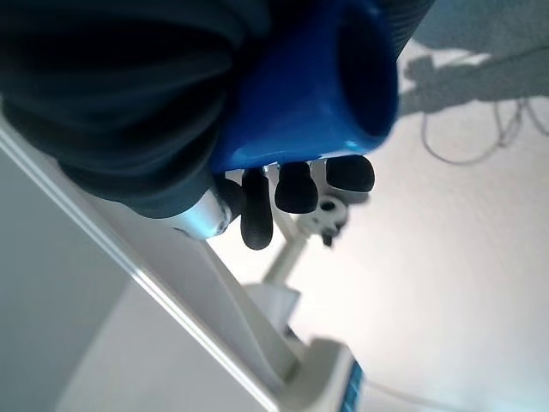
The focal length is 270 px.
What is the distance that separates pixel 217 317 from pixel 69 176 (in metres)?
0.153

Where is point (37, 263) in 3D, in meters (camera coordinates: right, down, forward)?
(-0.122, 0.024, 0.147)

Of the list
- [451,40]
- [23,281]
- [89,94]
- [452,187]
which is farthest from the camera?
[452,187]

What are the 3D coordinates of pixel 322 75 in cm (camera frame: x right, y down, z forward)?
(1.4, -3.3, 6.3)

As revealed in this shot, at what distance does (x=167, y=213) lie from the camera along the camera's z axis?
0.089 m

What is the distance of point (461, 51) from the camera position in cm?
44.5

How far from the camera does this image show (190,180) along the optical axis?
7.8cm

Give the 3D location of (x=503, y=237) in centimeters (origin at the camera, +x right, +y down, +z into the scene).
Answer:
(51.6, 3.7, 57.9)

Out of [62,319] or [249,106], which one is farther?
[62,319]

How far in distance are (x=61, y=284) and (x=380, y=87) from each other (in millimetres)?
180

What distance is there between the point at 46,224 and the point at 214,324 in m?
0.121

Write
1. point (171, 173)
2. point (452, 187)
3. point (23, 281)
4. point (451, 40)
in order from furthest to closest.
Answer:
point (452, 187) > point (451, 40) > point (23, 281) > point (171, 173)

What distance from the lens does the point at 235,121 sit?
0.266 feet

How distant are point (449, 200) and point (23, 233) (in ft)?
2.267

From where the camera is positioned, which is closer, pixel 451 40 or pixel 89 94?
pixel 89 94

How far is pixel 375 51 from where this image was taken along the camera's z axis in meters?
0.074

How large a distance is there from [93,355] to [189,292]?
64 mm

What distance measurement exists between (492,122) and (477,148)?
0.051 metres

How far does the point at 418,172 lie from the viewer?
1.901 feet

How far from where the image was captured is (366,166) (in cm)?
13.5

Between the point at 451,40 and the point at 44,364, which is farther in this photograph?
the point at 451,40

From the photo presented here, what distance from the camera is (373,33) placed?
71 mm

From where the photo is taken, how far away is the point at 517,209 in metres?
0.537
